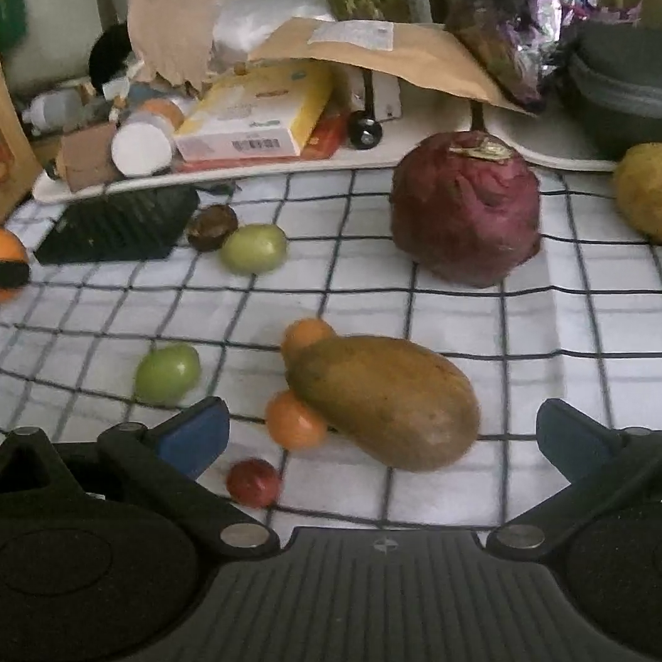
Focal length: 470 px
- Give me the width of the brown oval fruit at (395,396), please.
- roughly 0.045 m
- Give me the longest visible dimension of the brown oval fruit at (395,396).
- roughly 0.070 m
- Find the depth of the small red fruit at (252,481).
- roughly 0.171 m
- which is deeper the brown oval fruit at (395,396) or the green fruit at (169,371)
- the green fruit
